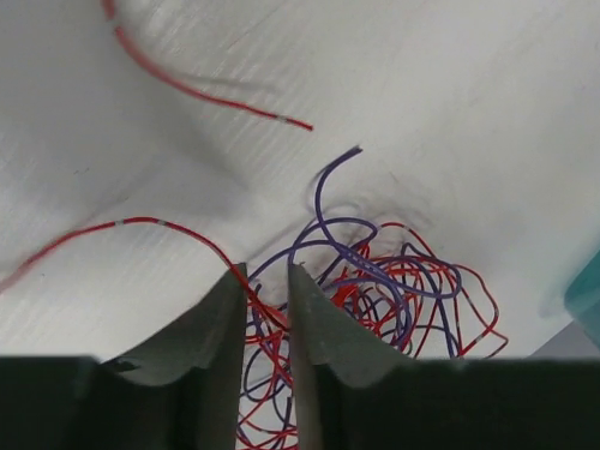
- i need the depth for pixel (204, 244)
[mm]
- 162 mm
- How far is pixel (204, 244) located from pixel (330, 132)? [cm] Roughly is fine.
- 6 cm
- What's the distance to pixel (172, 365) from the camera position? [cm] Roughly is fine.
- 7 cm
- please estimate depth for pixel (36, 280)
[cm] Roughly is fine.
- 13 cm
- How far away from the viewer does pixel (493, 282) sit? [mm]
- 341 mm
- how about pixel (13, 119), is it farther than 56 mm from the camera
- Yes
